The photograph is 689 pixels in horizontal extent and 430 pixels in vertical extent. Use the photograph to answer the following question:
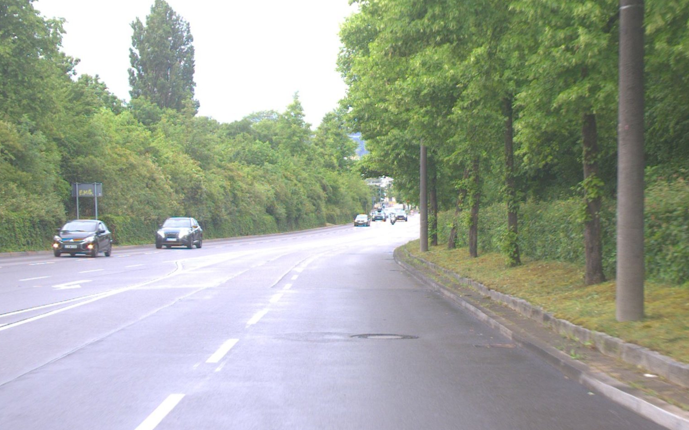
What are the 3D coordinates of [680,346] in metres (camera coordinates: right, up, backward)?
(2.89, -1.13, -13.35)

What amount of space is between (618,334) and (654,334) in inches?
36.3

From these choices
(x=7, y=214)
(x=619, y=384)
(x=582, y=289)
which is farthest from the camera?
(x=7, y=214)

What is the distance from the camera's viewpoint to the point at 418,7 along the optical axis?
22.7 m

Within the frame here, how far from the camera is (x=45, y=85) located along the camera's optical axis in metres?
74.4

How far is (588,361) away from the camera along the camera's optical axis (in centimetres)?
1466

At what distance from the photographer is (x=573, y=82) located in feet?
71.4

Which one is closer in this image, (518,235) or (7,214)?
(518,235)

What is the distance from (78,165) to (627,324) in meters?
64.6

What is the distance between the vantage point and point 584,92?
70.1ft

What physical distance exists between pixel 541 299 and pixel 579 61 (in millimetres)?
3524

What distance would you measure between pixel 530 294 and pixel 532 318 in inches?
121

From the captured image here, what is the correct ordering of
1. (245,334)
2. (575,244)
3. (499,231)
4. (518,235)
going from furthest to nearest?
(499,231) > (518,235) > (575,244) > (245,334)

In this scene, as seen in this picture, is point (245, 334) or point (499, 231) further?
point (499, 231)

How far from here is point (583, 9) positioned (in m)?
21.7

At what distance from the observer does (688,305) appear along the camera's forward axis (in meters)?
17.2

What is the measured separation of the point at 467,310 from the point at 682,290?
6.87 meters

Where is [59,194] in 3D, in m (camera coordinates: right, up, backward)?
(-12.29, 0.86, -67.16)

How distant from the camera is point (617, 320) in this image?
17012 millimetres

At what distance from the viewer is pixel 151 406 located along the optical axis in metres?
12.2

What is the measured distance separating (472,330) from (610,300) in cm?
188

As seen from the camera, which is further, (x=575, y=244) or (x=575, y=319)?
(x=575, y=244)

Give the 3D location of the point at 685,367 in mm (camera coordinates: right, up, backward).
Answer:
(2711, -1209, -12351)
